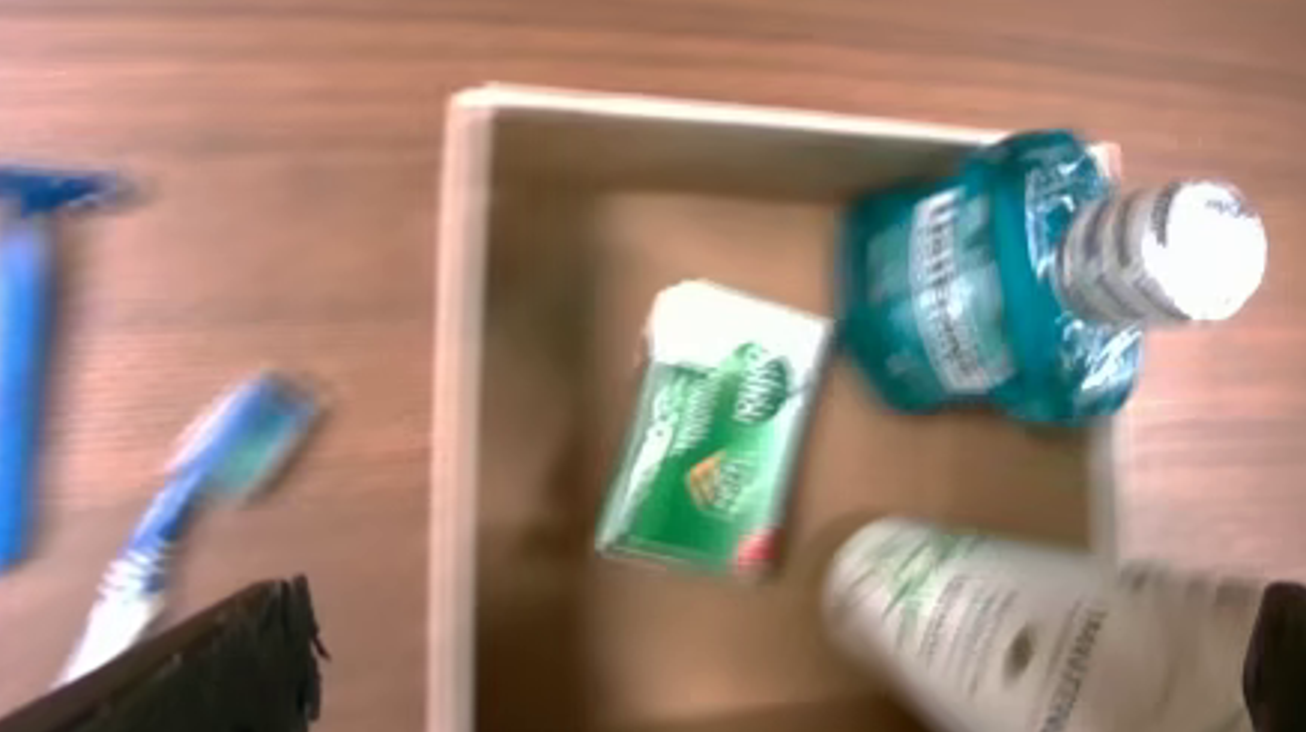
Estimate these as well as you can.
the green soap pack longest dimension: 8.8 cm.
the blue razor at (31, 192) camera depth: 28.0 cm.
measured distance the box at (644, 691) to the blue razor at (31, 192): 24.2 cm.
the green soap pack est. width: 5.6 cm.
